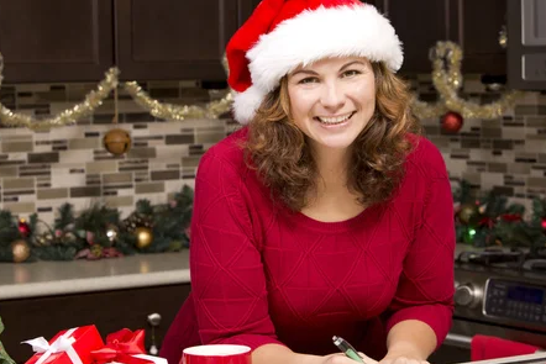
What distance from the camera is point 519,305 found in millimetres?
5056

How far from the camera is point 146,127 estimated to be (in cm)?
622

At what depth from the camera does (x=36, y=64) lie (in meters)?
5.28

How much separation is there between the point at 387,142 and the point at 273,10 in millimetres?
341

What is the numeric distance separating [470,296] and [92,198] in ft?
4.97

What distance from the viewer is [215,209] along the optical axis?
3.28 meters

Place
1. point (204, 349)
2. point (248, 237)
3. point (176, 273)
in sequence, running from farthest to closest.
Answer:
point (176, 273), point (248, 237), point (204, 349)

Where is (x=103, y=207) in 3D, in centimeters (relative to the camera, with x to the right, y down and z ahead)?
(-55, 8, 588)

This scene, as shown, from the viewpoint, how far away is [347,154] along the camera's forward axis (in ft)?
11.7

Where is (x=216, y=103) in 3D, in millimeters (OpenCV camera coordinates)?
(-182, -256, 5836)

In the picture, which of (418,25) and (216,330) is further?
(418,25)

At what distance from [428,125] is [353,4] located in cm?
328

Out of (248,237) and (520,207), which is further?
(520,207)

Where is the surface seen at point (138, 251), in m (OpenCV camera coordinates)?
(-0.43, 0.22, 5.79)

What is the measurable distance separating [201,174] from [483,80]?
114 inches

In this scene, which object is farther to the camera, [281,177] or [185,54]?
[185,54]

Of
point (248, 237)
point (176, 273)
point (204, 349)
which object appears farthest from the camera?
point (176, 273)

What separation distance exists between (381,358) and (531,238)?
2096mm

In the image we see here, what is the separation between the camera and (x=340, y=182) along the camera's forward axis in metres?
3.54

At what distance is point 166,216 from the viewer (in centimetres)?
605

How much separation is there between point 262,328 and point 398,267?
0.40 meters

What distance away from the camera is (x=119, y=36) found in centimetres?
544

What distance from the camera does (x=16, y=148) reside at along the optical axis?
593cm
